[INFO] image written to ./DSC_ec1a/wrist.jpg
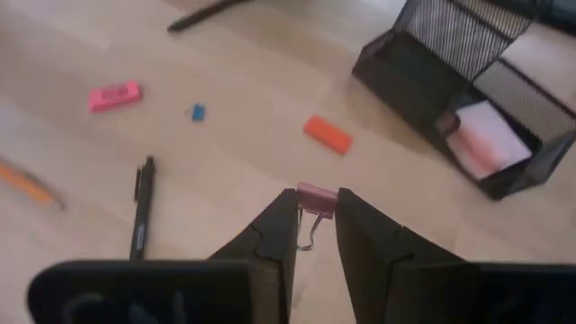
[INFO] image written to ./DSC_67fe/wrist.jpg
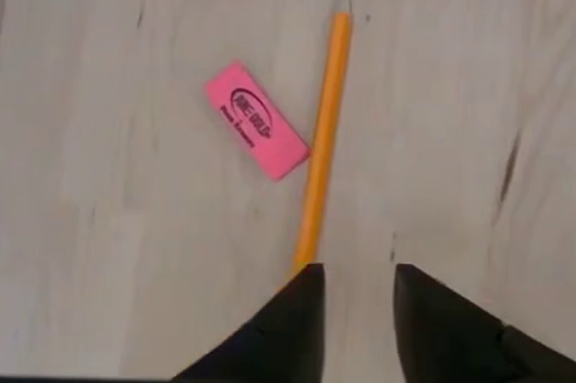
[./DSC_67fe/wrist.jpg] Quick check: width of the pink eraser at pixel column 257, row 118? Somewhere near 0.019 metres.
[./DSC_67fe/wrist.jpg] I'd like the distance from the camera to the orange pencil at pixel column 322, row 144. About 0.181 metres.
